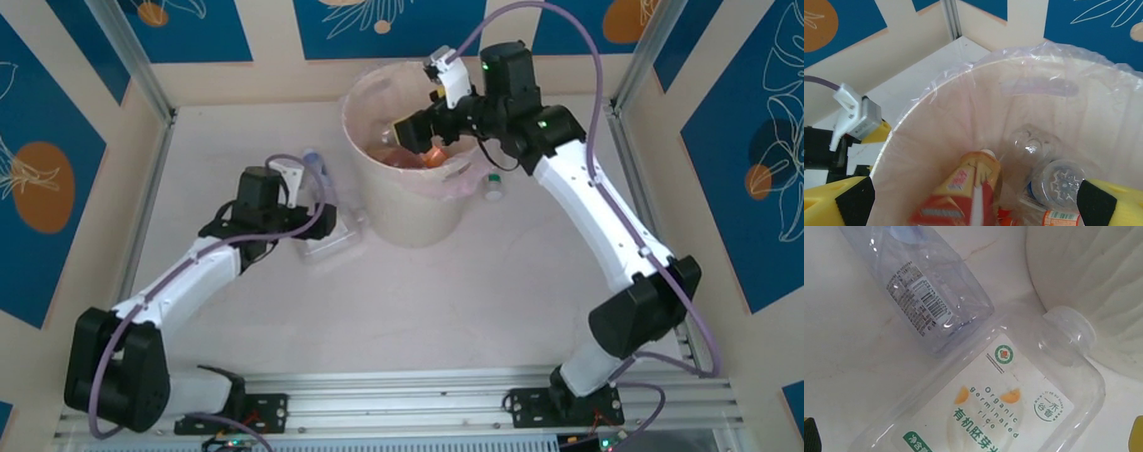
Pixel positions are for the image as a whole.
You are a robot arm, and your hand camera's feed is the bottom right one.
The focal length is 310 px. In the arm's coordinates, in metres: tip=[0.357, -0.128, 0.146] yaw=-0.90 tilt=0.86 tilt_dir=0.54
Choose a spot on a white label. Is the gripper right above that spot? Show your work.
White label: at (984, 420)
Where the gripper would land: (952, 439)
Gap right in the picture ~ 0.017 m
Gap up in the picture ~ 0.009 m
Picture right, in the arm's axes = (cos(yaw), sin(yaw)) = (cos(-0.90), sin(-0.90)) = (0.622, -0.783)
Picture up, in the arm's axes = (-sin(yaw), cos(yaw)) = (0.783, 0.622)
Move = gap right * picture right + gap up * picture up = 0.017 * (0.622, -0.783) + 0.009 * (0.783, 0.622) = (0.018, -0.008) m
New position = tip + move = (0.357, -0.128) + (0.018, -0.008) = (0.375, -0.136) m
Distance to move = sqrt(0.018**2 + (-0.008)**2) = 0.01970 m
Lined up (within 0.02 m)? 0.01970 < 0.02, so yes
